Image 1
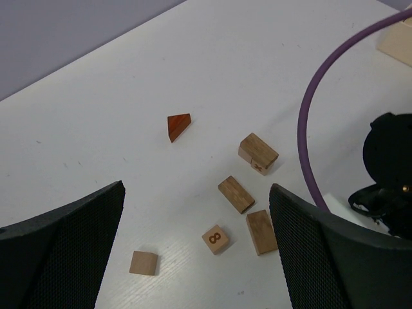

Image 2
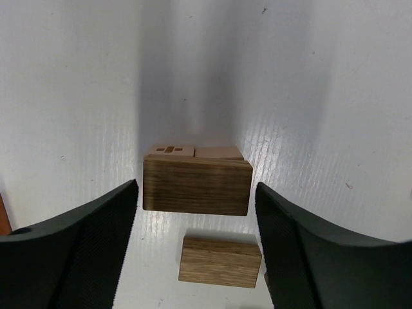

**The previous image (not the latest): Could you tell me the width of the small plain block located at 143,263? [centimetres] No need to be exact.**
4 cm.

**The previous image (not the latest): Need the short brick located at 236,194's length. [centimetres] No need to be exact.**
6 cm.

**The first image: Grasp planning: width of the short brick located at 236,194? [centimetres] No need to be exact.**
3 cm.

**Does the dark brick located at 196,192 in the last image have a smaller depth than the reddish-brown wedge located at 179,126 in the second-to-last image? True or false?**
True.

